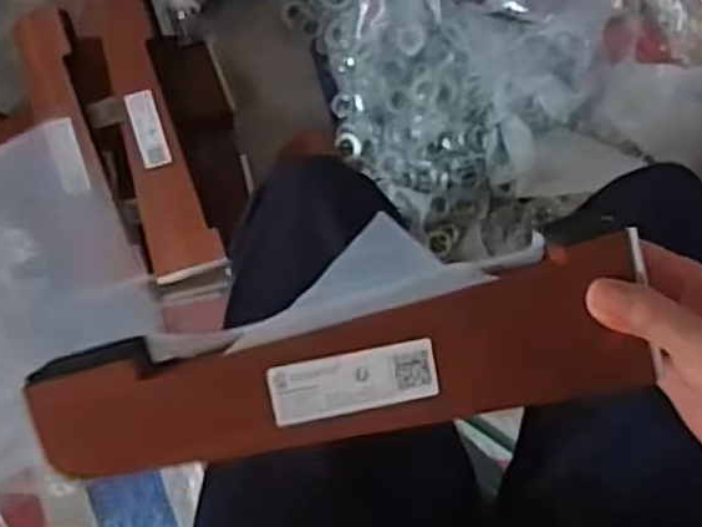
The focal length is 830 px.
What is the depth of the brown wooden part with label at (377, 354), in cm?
42.5
